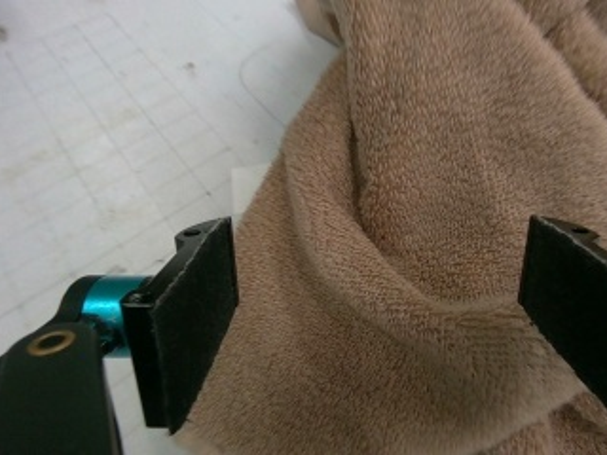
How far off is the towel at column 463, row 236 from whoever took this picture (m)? 0.145m
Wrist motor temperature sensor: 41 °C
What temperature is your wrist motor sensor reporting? My wrist motor sensor is reporting 41 °C.
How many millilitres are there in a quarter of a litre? 250 millilitres.
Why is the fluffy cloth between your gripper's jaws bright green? The cloth isn't bright green; it's brown.
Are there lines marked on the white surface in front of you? Yes, there are.
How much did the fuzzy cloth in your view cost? I can't tell what the cloth cost from a photo.
